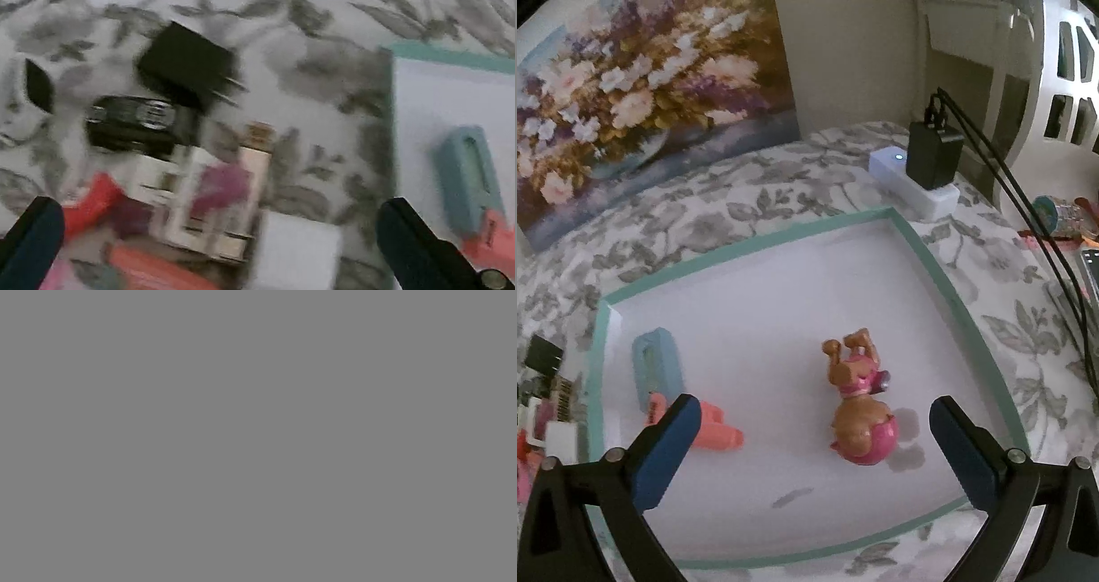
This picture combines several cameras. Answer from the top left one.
**need width of the black toy car at x=135, y=126**
3.2 cm.

**When you look at this photo, can you tell me which of the two, the white cube at x=295, y=255 or the black charger at x=187, y=62, is positioned farther away from the camera that took it?**
The black charger.

**Guess how far the orange case at x=169, y=289 is from the lens.**
16.1 cm.

**Could you work out the distance between the white-and-black gadget at x=19, y=102 and the blue-and-pink toy at x=470, y=178?**
28.2 cm.

